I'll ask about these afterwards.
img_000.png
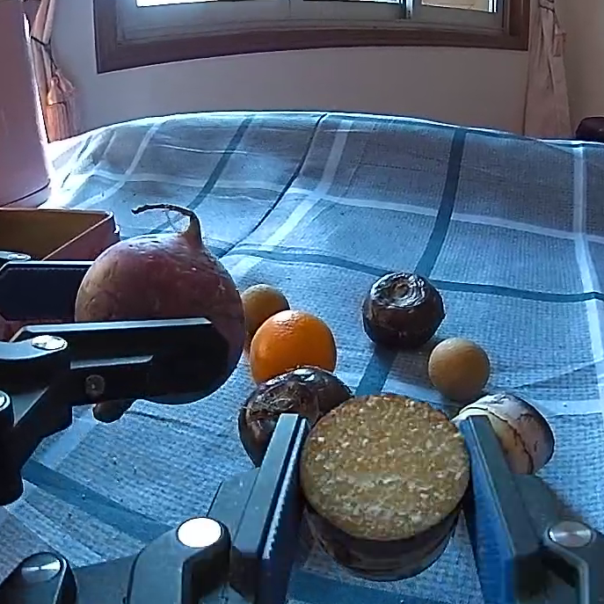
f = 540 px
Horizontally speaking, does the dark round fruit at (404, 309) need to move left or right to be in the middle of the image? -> left
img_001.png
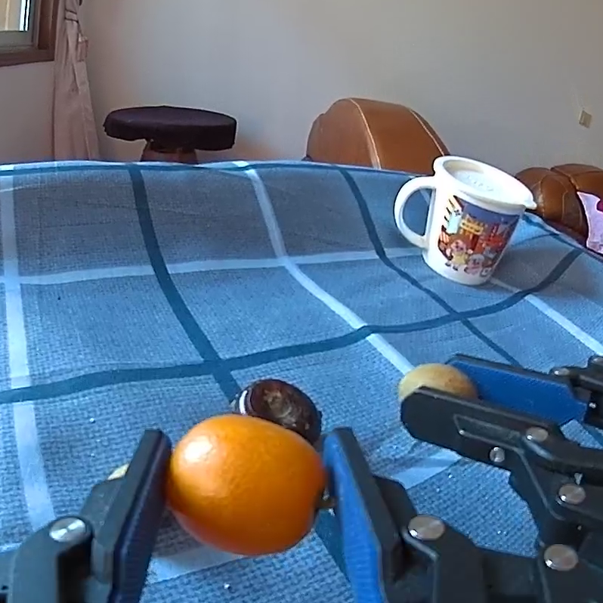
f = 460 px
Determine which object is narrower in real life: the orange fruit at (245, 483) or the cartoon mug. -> orange fruit
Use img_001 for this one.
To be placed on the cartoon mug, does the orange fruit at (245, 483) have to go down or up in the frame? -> up
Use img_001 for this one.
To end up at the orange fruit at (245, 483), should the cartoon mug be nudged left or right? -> left
